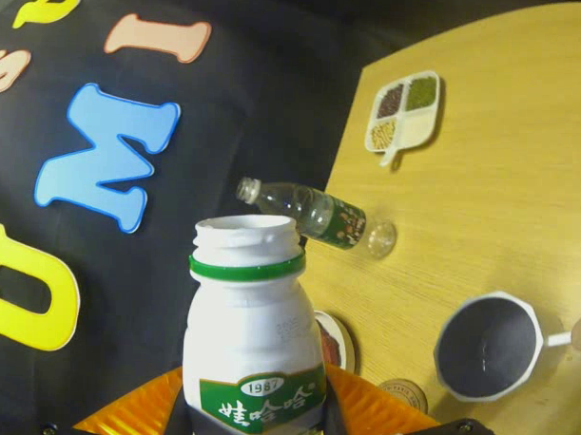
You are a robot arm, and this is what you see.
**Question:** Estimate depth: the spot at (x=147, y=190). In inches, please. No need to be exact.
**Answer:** ~25in

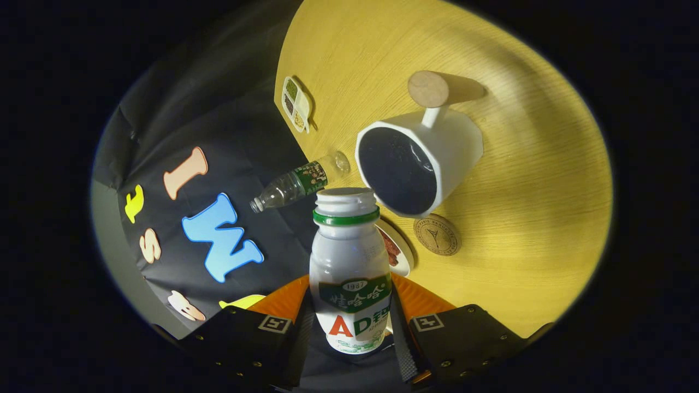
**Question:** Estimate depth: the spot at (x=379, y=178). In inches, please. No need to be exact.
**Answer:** ~6in

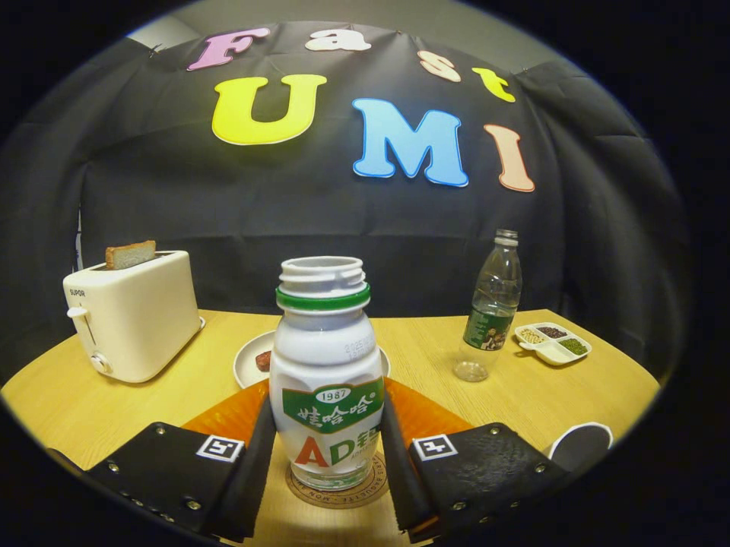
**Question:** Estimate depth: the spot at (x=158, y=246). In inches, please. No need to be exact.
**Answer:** ~18in

